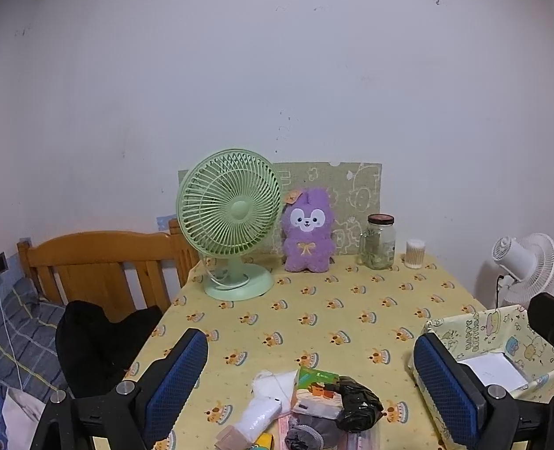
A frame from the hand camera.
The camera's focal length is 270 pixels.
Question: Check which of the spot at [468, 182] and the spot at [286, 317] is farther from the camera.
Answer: spot at [468, 182]

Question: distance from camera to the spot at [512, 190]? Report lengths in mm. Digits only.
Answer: 710

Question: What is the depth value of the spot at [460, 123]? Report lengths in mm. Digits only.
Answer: 679

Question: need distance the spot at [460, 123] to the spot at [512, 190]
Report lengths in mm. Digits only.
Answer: 338

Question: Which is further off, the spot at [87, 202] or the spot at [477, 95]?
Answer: spot at [87, 202]

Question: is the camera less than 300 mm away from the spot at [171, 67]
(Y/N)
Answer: N

